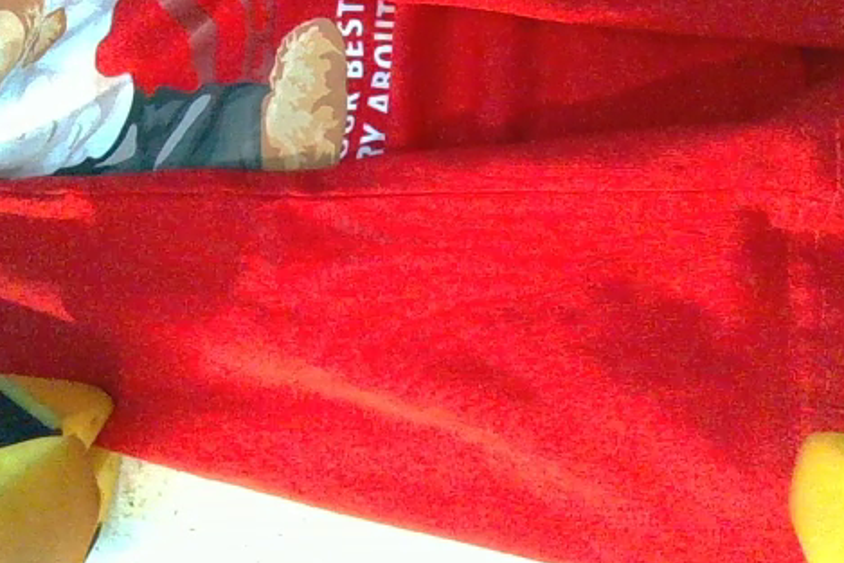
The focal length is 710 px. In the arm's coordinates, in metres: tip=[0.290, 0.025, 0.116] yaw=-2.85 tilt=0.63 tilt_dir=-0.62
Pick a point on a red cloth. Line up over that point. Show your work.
Red cloth: at (558, 335)
Spot straight below the gripper: (588, 358)
Error right in the picture ≈ -0.008 m
Error up in the picture ≈ 0.005 m
Picture right, in the arm's axes = (cos(yaw), sin(yaw)) = (cos(-2.85), sin(-2.85)) = (-0.958, -0.287)
Picture up, in the arm's axes = (-sin(yaw), cos(yaw)) = (0.287, -0.958)
Move = error right × picture right + error up × picture up = -0.008 × (-0.958, -0.287) + 0.005 × (0.287, -0.958) = (0.009, -0.002) m
Target = tip + move = (0.290, 0.025) + (0.009, -0.002) = (0.299, 0.023) m
Distance to move = √(0.009² + (-0.002)²) = 0.009 m
Lined up before the move (within 0.02 m)? 0.009 < 0.02, so yes
